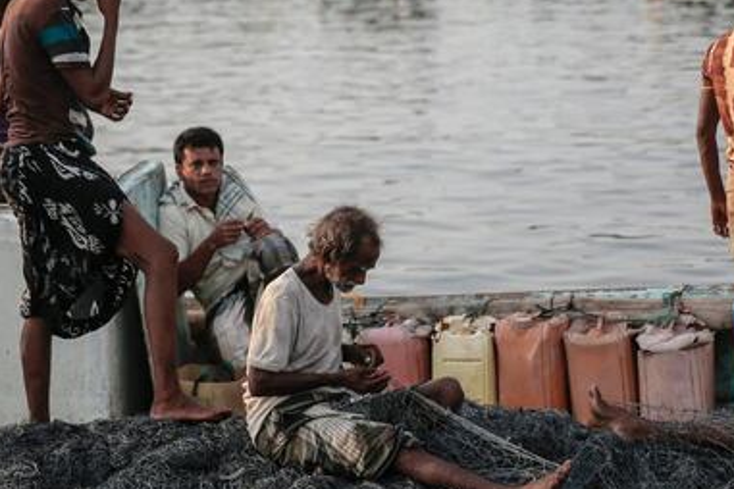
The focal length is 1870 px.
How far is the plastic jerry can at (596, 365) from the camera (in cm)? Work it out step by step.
Edges: (588, 318), (588, 423)
Real span ≈ 32.4 cm
Apparent span = 423 − 318 = 105 px
Depth = focal length × real span ÷ apparent span = 1870 × 32.4 ÷ 105 = 577.0 cm
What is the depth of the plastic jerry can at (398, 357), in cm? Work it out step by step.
Edges: (359, 338), (430, 338)
Real span ≈ 22.4 cm
Apparent span = 430 − 359 = 71 px
Depth = focal length × real span ÷ apparent span = 1870 × 22.4 ÷ 71 = 590.0 cm
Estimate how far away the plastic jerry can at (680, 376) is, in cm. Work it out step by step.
Edges: (676, 324), (676, 418)
Real span ≈ 28.3 cm
Apparent span = 418 − 324 = 94 px
Depth = focal length × real span ÷ apparent span = 1870 × 28.3 ÷ 94 = 563.0 cm
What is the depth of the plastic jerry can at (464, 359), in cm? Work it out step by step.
Edges: (482, 315), (483, 404)
Real span ≈ 27.7 cm
Apparent span = √((483 − 482)² + (404 − 315)²) = 89 px
Depth = focal length × real span ÷ apparent span = 1870 × 27.7 ÷ 89 = 582.0 cm
